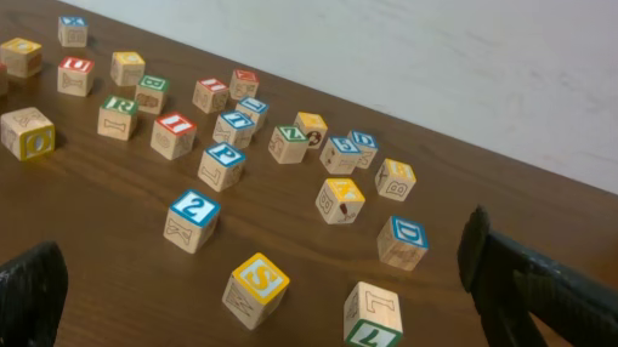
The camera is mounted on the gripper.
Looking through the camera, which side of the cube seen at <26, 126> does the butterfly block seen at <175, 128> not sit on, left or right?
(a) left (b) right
a

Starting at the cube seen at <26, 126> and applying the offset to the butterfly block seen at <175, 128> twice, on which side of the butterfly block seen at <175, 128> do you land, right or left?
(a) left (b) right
b

